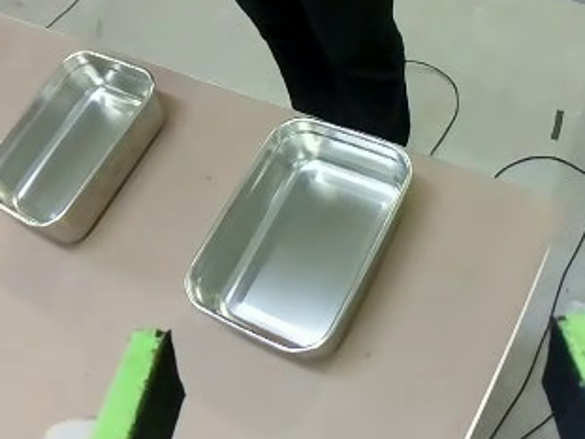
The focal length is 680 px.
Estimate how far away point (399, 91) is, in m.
1.349
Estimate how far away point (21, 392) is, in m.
0.534
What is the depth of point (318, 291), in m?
0.543
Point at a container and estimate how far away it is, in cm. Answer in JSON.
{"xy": [284, 260], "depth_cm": 56.3}
